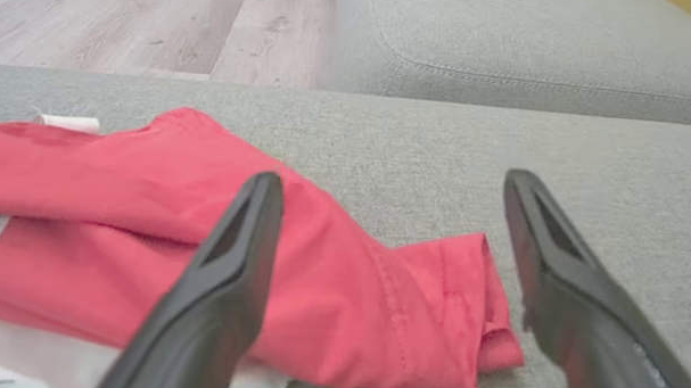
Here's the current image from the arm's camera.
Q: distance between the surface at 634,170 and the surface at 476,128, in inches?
The estimated distance from the surface at 476,128 to the surface at 634,170 is 3.8 in.
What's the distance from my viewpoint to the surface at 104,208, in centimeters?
The estimated depth of the surface at 104,208 from the camera is 17.6 cm.
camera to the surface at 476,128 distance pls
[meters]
The distance between the lens and the surface at 476,128 is 0.343 m.
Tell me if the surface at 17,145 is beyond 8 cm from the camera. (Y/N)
Y
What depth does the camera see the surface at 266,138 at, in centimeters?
Along the camera's viewing axis, the surface at 266,138 is 30.1 cm out.
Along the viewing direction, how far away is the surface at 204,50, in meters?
The surface at 204,50 lies at roughly 1.298 m from the camera.
